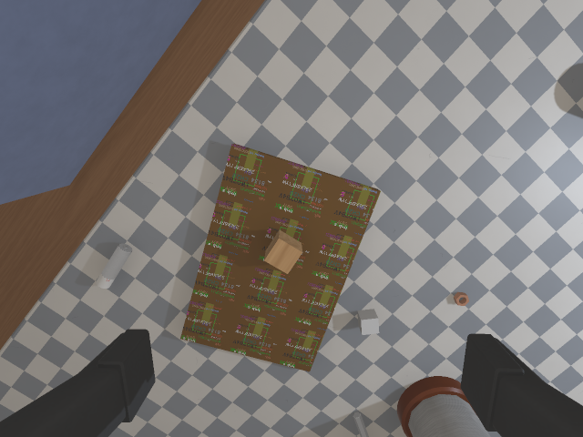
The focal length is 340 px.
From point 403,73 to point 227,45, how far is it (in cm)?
88.8

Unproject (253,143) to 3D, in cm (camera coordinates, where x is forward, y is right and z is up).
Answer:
(32.2, -3.6, 7.2)

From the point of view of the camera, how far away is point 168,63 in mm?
1050

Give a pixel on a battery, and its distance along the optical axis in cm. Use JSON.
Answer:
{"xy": [114, 266], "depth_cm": 33.8}

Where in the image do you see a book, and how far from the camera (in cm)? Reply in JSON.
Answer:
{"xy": [258, 291], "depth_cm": 35.1}

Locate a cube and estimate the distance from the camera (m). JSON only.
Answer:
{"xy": [283, 251], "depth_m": 0.311}

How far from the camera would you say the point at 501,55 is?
30.4cm

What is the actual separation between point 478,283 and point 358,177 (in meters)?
0.181

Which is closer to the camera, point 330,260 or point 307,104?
point 307,104

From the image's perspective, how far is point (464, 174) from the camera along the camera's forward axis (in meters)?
0.333

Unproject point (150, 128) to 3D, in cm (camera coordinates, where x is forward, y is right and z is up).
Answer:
(110.2, -46.2, 29.4)

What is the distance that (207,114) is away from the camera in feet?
1.030

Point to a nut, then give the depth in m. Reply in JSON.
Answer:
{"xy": [463, 300], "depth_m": 0.368}

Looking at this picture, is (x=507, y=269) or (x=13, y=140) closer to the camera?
(x=507, y=269)

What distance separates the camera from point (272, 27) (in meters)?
0.295

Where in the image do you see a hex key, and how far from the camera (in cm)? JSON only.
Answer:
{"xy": [360, 424], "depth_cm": 40.5}

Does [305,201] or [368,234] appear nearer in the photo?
[305,201]

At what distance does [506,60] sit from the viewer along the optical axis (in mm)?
305

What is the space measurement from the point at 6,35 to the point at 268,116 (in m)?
0.524

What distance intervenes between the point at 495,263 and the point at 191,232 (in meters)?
0.323

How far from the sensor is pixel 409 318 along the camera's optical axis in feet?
1.233

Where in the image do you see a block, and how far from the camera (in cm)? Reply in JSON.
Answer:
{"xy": [368, 321], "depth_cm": 35.5}

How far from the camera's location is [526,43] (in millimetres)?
302
